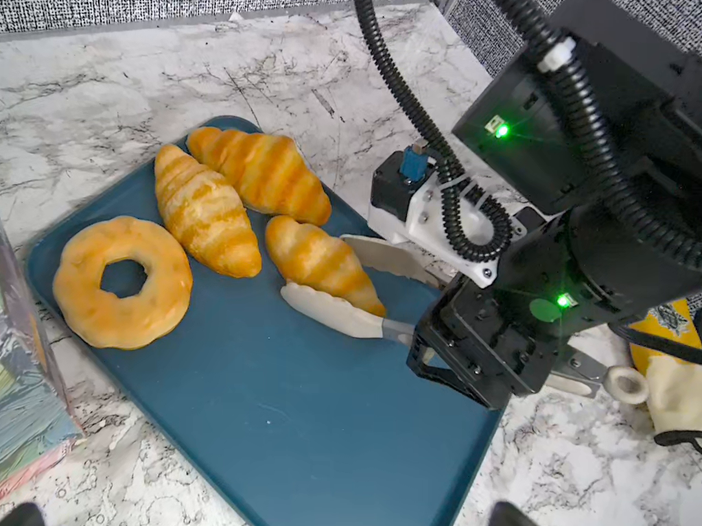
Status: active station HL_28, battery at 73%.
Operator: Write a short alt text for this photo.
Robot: A robot arm holding tongs around a piece of bread on a blue tray.
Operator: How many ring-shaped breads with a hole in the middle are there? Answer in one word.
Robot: One
Operator: Looking at this photo, would you say pixel (532, 123) is nearer to the camera than the blue tray at (296, 414)? Reply YES or NO.
Robot: YES.
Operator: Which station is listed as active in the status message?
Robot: Station HL_28
Operator: Between the blue tray at (296, 414) and pixel (532, 123), what's the distance?
Robot: My estimate is 256 mm.
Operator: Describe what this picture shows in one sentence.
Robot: A black robot arm with green lights uses a pair of tongs to reach for bread on a blue tray, which sits on a white marble-patterned surface.
